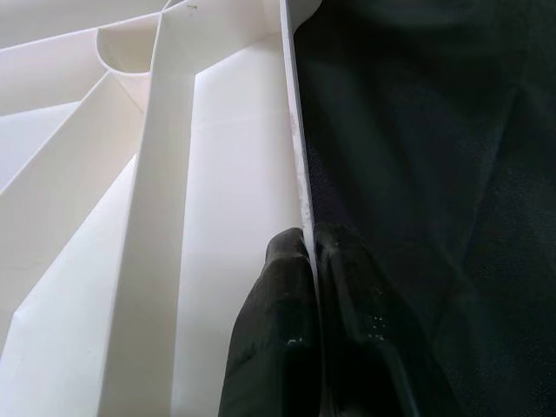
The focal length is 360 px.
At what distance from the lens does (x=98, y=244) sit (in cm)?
15.5

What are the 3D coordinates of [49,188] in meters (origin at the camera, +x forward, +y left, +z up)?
(0.150, 0.097, 0.009)

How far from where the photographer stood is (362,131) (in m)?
0.15

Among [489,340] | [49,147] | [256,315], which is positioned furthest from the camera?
[49,147]

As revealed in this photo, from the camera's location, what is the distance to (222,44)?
186mm

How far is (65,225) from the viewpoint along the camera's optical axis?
0.516ft

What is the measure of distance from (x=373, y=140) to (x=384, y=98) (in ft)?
0.08

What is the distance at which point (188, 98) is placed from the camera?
7.10 inches

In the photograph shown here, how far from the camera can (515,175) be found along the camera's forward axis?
12.9 centimetres

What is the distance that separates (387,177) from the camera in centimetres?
13.8

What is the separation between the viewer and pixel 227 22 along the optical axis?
0.18 m

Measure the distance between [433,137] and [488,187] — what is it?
0.094ft

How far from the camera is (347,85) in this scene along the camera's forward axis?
0.17 metres

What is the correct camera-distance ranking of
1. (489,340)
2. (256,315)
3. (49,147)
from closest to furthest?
(256,315) → (489,340) → (49,147)

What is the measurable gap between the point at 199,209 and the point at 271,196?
0.03 meters

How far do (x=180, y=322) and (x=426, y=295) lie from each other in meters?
0.09

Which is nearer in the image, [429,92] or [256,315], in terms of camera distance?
[256,315]

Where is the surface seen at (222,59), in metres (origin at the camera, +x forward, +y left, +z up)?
(0.193, 0.031, 0.081)

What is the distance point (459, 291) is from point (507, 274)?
16mm

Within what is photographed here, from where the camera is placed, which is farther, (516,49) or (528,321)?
(516,49)

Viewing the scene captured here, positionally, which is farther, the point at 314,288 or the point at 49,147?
the point at 49,147

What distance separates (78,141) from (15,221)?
0.04m

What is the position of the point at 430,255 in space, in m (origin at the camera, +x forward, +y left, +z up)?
(0.120, -0.051, -0.016)
